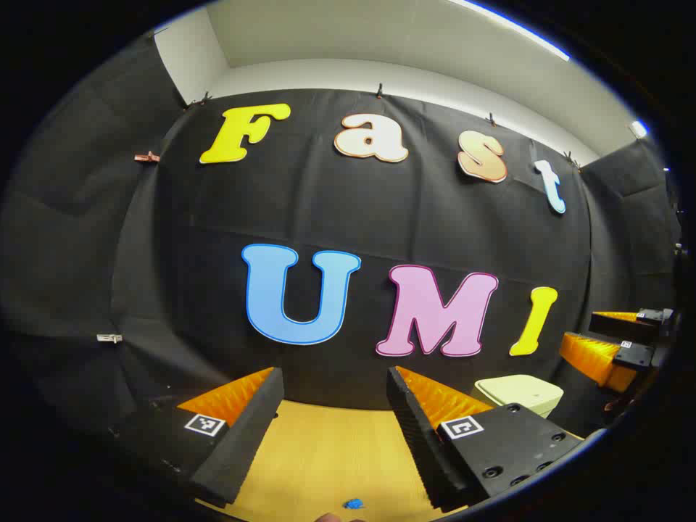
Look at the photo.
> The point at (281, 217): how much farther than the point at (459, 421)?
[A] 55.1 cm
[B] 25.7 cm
A
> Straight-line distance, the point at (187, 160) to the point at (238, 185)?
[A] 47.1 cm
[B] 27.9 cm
B
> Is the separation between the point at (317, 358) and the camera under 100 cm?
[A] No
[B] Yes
B
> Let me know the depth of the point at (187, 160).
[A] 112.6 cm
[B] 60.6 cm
B
